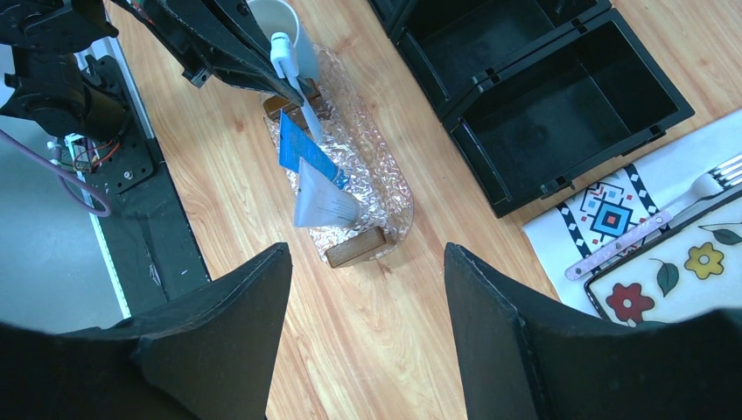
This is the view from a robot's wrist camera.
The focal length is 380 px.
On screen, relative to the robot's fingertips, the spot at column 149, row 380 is lower.
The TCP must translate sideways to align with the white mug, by 89 mm to the left.
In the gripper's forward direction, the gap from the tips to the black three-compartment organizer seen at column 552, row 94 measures 283 mm.
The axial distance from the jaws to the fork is 177 mm.
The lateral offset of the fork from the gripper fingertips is 352 mm to the right.
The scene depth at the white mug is 398 mm.
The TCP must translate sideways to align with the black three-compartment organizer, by 211 mm to the right.
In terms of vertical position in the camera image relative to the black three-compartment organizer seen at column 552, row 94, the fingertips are further down.
